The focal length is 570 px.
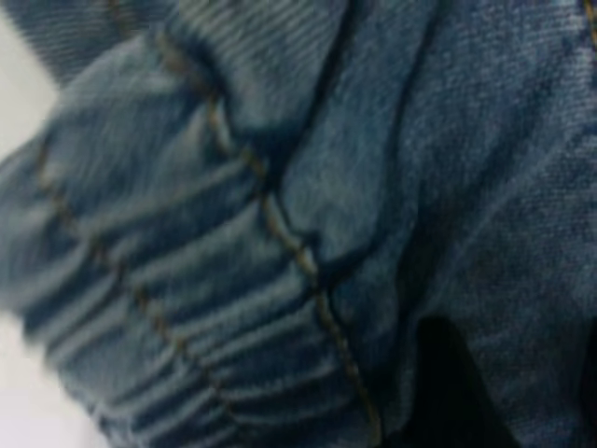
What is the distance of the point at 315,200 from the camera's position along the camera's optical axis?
10.7 cm

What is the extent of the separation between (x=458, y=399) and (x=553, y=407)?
1.64 inches

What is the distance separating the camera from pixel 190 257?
10.5 centimetres

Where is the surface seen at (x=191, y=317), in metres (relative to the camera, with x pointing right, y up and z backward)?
(-0.021, -0.016, -0.104)

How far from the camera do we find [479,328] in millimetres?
118

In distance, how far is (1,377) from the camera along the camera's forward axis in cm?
11.4

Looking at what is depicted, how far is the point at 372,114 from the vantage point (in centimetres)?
10.8

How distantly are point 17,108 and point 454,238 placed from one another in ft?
0.280

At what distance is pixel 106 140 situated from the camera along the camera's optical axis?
102 mm

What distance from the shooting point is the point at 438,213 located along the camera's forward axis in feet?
0.373

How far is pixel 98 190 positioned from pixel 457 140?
2.67 inches

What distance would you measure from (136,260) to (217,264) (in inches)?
0.58

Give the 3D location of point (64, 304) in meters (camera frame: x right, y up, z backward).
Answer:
(-0.043, -0.013, -0.104)

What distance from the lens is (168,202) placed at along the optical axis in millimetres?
103

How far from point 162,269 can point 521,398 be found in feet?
0.256

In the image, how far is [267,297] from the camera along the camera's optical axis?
0.105m

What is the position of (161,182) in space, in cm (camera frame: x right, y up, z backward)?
(-2.6, 0.9, -10.3)

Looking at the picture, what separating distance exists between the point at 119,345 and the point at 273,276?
0.101ft
